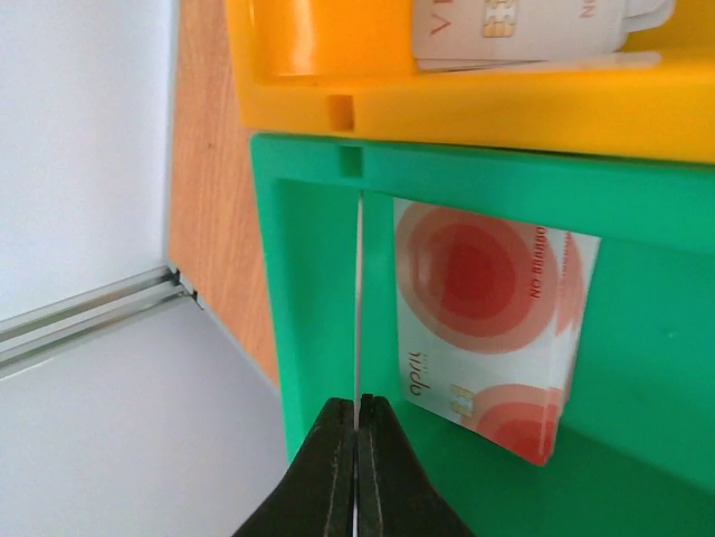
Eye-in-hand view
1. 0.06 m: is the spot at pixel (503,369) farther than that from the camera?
Yep.
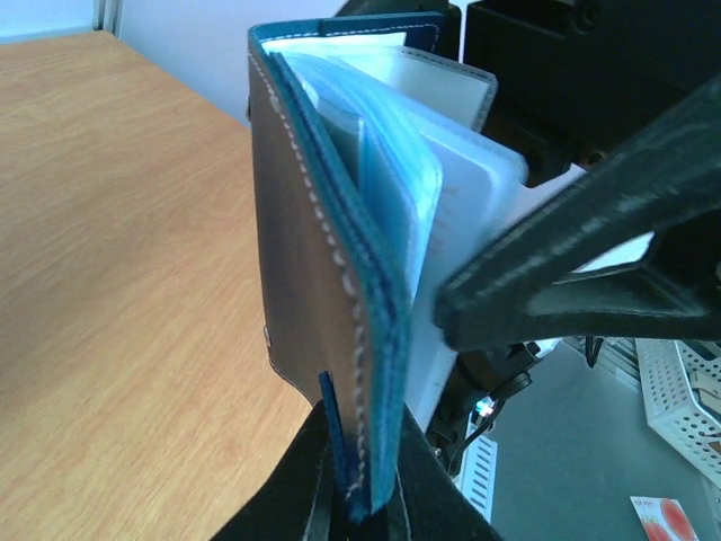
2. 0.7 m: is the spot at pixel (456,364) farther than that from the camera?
Nope.
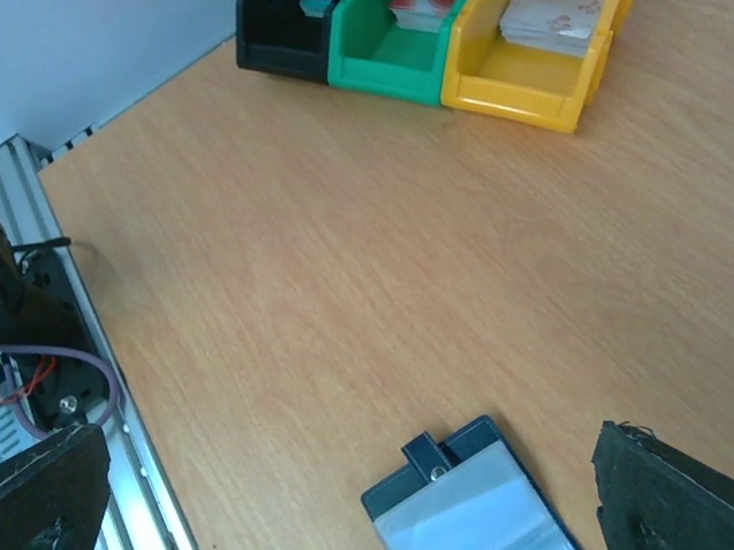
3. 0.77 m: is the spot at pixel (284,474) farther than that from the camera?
Nope.
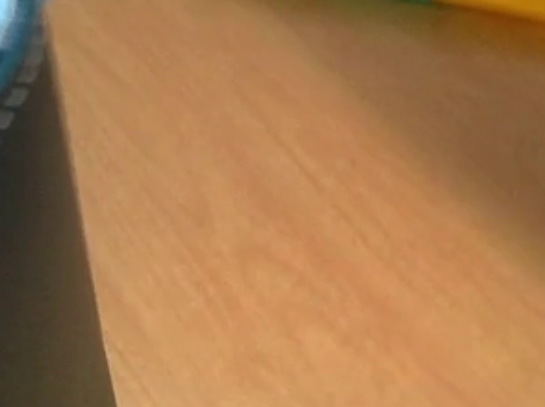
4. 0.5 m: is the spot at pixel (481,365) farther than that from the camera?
Nope.
